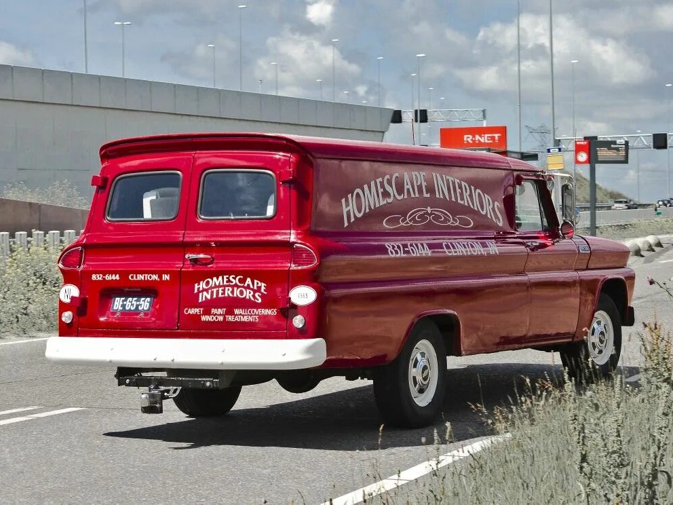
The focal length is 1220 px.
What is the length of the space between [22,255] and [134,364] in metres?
12.7

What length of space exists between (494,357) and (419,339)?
15.8 ft

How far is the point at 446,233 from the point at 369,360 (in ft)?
4.68

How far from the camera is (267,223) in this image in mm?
7835

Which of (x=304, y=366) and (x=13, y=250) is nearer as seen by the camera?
(x=304, y=366)

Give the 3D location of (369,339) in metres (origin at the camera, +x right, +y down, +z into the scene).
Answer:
(0.21, 0.57, 7.98)

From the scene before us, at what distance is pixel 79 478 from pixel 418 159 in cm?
345

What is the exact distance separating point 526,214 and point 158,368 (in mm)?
3634

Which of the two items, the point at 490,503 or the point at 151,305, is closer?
the point at 490,503

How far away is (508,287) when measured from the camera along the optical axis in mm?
9438

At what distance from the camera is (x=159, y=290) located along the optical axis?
318 inches

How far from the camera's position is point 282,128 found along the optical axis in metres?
58.9

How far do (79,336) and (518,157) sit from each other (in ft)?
41.2

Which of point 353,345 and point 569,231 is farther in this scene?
point 569,231

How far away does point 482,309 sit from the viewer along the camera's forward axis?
9130mm

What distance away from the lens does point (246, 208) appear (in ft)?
26.3

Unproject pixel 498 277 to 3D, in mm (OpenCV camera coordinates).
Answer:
(1241, 194, 9366)

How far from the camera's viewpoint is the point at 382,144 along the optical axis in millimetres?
8559

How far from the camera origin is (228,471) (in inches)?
280

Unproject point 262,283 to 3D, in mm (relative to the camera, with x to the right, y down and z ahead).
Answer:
(-467, 194, 7698)

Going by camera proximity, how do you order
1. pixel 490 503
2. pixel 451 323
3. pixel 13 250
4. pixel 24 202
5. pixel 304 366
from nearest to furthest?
pixel 490 503, pixel 304 366, pixel 451 323, pixel 13 250, pixel 24 202

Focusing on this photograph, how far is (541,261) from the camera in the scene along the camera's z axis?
997 centimetres

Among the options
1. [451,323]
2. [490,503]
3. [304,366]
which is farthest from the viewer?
[451,323]
